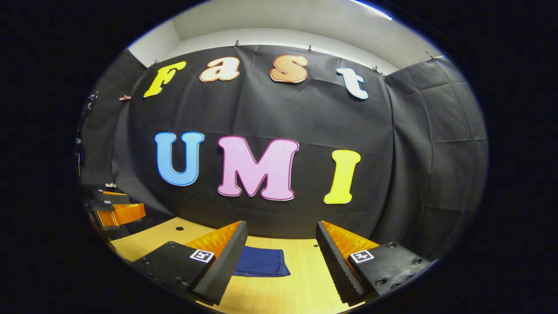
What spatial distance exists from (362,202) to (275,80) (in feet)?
2.765

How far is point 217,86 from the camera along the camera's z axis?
1.812 ft

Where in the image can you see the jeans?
(260,267)

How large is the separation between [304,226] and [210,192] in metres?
0.504

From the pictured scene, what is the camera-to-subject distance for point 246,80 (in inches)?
21.80

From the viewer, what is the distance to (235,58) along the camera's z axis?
0.550m

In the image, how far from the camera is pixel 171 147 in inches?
21.46

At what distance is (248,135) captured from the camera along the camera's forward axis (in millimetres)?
567

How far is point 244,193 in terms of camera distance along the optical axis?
1.948 feet

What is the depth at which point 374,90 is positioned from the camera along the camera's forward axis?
23.70 inches

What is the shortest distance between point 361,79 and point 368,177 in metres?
0.657

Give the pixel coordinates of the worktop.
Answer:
(301, 288)

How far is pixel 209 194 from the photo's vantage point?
586 millimetres

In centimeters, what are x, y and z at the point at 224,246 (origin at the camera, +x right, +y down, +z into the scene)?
(-4.3, 7.5, 8.2)

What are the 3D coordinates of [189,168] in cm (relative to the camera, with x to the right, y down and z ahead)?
(-42.9, 4.6, 56.2)

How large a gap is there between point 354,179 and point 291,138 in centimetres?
39.2
